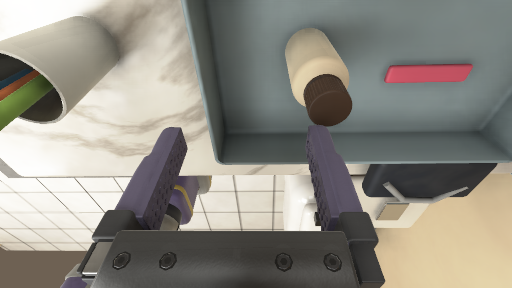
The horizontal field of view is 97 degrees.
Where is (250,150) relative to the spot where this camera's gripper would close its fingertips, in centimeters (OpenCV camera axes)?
(0.1, 1.0, 10.0)

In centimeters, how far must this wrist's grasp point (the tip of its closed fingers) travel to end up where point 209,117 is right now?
6.5

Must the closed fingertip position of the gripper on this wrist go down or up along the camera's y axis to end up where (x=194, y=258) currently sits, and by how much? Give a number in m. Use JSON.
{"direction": "down", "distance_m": 0.035}

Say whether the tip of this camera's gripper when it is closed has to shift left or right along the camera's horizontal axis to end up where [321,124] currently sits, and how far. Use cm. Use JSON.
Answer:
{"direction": "right", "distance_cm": 4.4}

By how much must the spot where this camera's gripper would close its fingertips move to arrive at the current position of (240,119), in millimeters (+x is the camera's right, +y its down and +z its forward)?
(-10, -22, 111)

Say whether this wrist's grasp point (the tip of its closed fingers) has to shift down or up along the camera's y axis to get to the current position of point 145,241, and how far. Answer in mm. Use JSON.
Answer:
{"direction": "down", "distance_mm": 32}

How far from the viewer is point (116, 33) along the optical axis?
0.622 ft

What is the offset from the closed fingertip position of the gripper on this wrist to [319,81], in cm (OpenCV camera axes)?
(4.2, -3.1, -0.2)

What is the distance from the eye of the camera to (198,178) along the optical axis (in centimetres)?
68.3

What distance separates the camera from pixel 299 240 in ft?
0.215

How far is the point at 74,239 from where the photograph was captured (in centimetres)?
241.1

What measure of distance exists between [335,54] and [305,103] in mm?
38

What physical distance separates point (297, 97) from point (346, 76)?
0.103 feet

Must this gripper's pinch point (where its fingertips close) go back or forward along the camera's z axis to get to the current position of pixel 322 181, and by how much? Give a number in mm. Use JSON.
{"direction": "back", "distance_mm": 35}

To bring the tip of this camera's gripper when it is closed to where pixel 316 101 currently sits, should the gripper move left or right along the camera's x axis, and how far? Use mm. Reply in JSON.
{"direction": "right", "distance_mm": 38}

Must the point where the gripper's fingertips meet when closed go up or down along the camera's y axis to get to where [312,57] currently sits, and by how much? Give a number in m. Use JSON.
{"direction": "up", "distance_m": 0.048}

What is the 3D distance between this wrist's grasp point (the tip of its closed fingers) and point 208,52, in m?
0.089

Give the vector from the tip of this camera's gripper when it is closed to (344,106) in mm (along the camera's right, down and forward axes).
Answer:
(54, -16, -7)

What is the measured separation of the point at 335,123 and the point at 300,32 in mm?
86

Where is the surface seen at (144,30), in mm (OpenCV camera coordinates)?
(-91, -93, 188)
